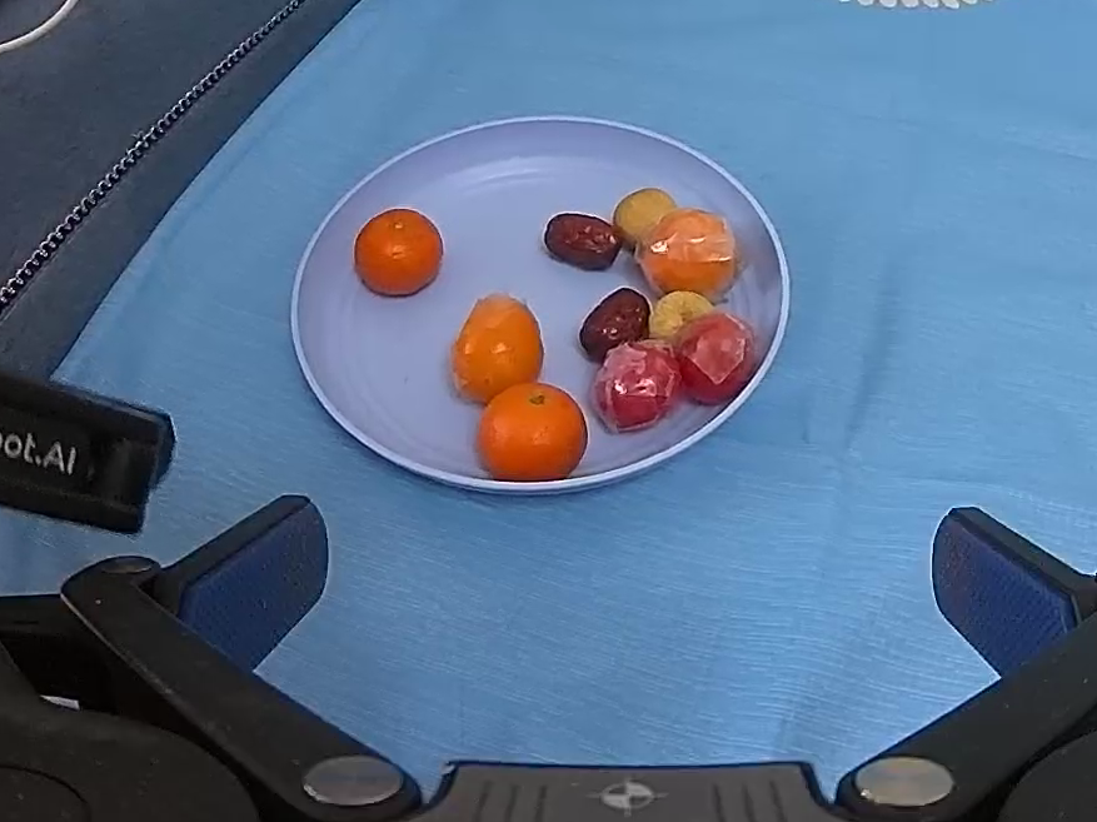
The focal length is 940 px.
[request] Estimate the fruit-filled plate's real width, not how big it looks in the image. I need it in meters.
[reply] 0.200 m
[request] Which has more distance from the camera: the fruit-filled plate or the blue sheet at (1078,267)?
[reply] The blue sheet
